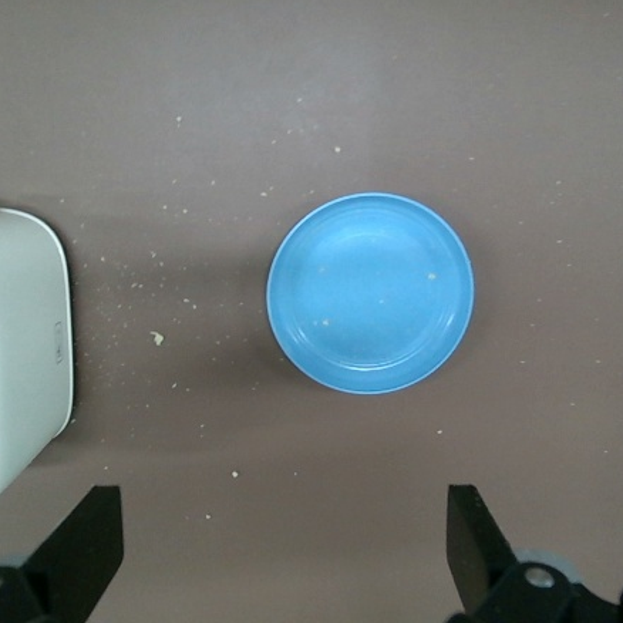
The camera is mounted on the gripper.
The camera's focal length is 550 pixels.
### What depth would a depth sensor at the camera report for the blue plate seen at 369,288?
roughly 54.5 cm

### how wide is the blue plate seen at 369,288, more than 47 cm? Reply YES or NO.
NO

